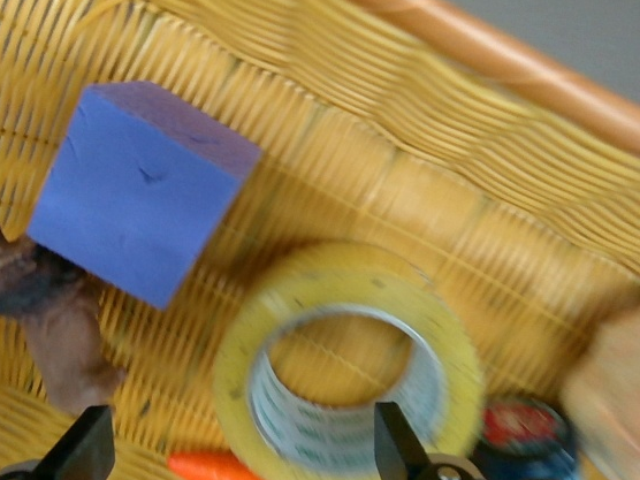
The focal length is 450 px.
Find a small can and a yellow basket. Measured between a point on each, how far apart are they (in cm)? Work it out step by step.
Small can: pixel (526, 441), depth: about 19.5 cm
Yellow basket: pixel (431, 142), depth: about 17.8 cm
Difference in the image plane: about 13.7 cm
Depth difference = 19.5 - 17.8 = 1.7 cm
Straight-line distance = sqrt(difference in the image plane^2 + depth difference^2) = sqrt(13.7^2 + 1.7^2) = 13.8 cm
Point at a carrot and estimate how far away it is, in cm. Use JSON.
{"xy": [219, 475], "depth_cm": 23.8}
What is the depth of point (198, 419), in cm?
24.3
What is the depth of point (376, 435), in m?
0.147
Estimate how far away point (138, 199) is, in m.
0.156
